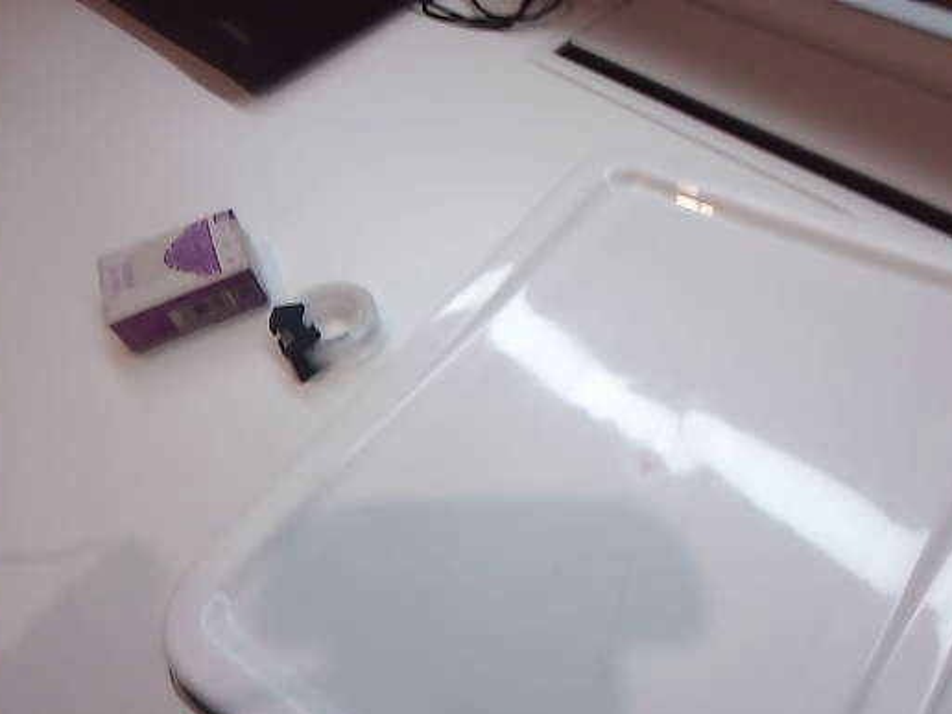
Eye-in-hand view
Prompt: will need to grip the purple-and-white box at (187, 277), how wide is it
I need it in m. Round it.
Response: I'd say 0.05 metres.

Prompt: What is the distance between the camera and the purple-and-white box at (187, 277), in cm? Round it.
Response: Approximately 42 centimetres.

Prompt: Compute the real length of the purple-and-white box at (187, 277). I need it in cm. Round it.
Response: Roughly 8 centimetres at its longest.

